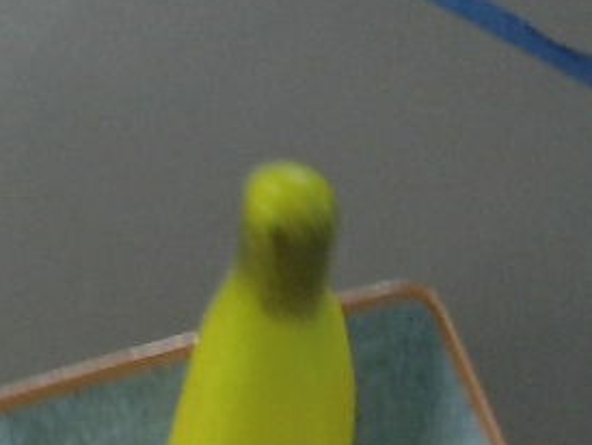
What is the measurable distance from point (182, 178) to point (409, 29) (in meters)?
0.09

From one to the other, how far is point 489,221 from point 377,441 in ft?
0.35

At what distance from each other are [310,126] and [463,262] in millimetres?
61

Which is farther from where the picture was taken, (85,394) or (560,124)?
(560,124)

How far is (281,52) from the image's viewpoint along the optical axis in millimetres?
317

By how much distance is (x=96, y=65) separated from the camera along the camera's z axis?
0.31m

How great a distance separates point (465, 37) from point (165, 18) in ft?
0.31

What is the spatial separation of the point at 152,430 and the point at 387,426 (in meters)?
0.05

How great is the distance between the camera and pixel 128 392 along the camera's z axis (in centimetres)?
22.4

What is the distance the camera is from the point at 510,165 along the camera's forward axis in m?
0.31

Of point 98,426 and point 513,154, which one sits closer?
point 98,426

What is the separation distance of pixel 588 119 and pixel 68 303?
0.549 ft

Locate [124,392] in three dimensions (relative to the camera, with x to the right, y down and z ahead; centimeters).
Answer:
(-3.9, 3.8, 22.3)

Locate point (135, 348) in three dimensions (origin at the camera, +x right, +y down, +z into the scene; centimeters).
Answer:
(-4.6, 3.6, 28.4)

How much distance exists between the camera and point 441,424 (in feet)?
0.72

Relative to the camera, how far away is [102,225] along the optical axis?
0.963 feet

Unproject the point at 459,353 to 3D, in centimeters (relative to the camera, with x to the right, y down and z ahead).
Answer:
(3.5, 2.9, 22.7)

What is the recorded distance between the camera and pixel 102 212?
295 millimetres

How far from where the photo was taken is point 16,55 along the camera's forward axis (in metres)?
0.31

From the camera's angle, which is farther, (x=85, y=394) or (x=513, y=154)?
(x=513, y=154)

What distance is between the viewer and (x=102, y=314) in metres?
0.28
